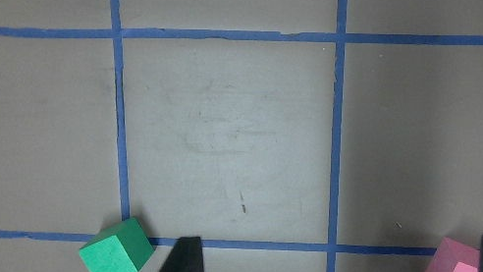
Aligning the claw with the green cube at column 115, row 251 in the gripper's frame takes 22.3 centimetres to the left and 15.4 centimetres down.
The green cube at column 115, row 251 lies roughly 40.5 centimetres from the fingertips.
